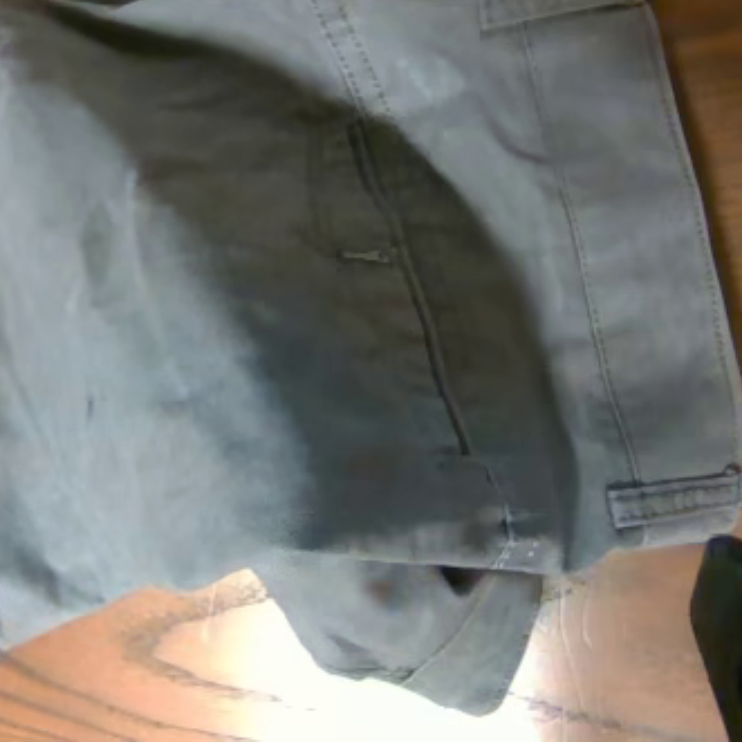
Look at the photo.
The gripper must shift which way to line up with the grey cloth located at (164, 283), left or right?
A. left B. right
A
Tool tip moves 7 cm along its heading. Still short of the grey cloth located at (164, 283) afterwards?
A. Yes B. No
A
